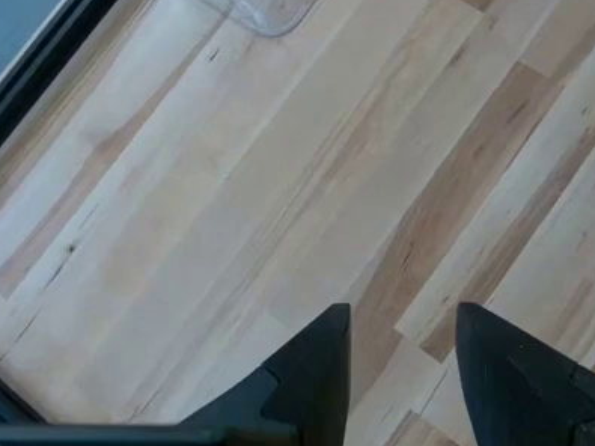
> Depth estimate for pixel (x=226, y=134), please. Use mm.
Approximately 416 mm.
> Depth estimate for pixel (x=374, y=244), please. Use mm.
Approximately 372 mm.
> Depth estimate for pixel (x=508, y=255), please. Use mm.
Approximately 348 mm.
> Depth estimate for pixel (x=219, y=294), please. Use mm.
Approximately 393 mm.
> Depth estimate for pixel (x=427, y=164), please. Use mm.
Approximately 374 mm.
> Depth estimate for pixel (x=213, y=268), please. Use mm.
Approximately 398 mm.
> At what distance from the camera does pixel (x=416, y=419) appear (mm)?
342 mm.
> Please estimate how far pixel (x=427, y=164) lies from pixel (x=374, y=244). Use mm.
approx 75 mm
